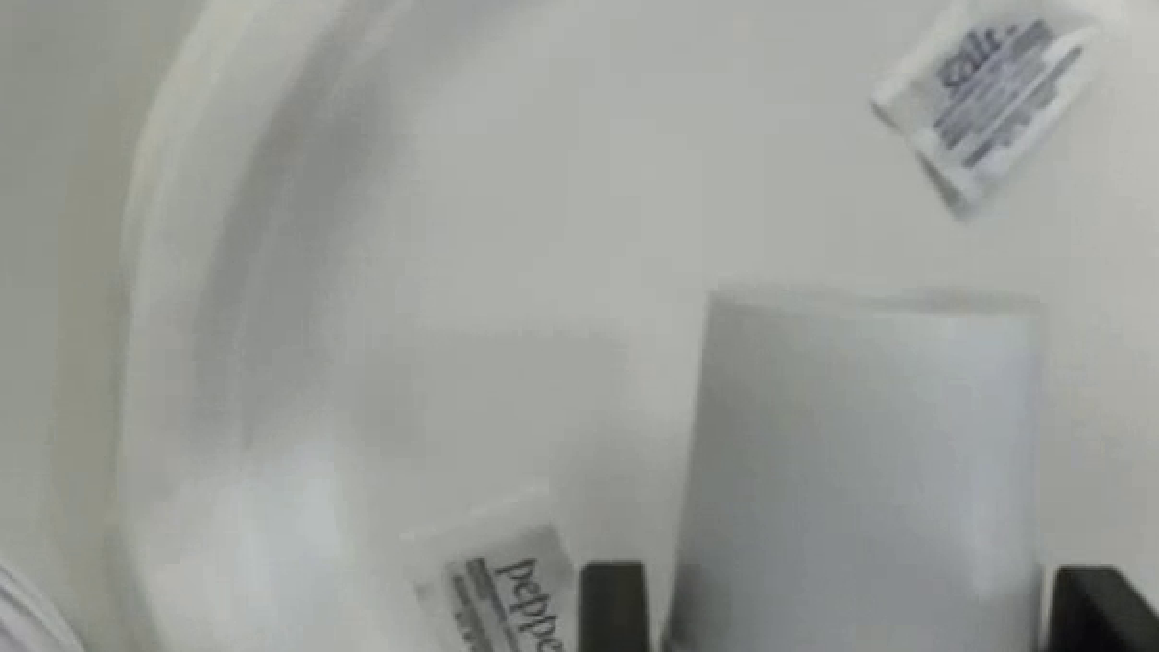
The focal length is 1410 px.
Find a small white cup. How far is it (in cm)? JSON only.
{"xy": [856, 570], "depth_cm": 15.8}
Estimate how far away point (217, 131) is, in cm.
18.4
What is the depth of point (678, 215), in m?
0.215
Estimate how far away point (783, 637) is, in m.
0.162
